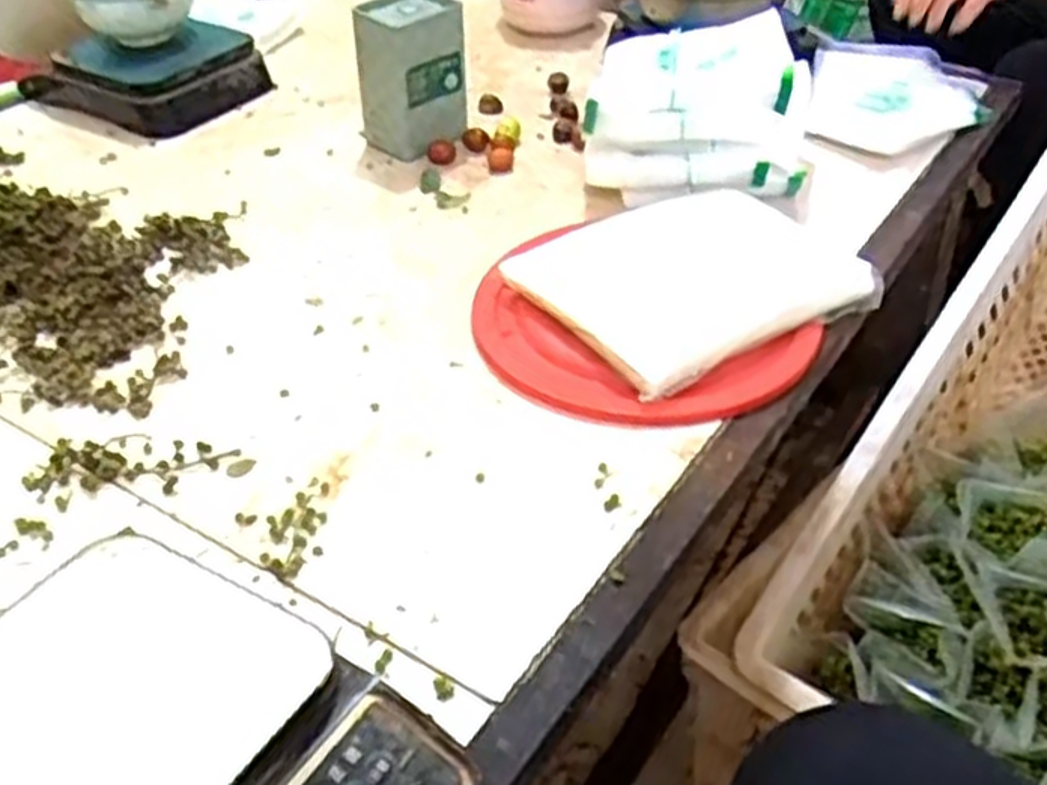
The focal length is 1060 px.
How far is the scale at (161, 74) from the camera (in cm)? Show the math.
Opposite edges: (25, 96), (264, 58)
True span ≈ 23.7 cm
Apparent span = √((264 - 25)² + (96 - 58)²) = 242 px
Distance from the camera = focal length × true span / apparent span = 1060 × 23.7 / 242 = 103.8 cm
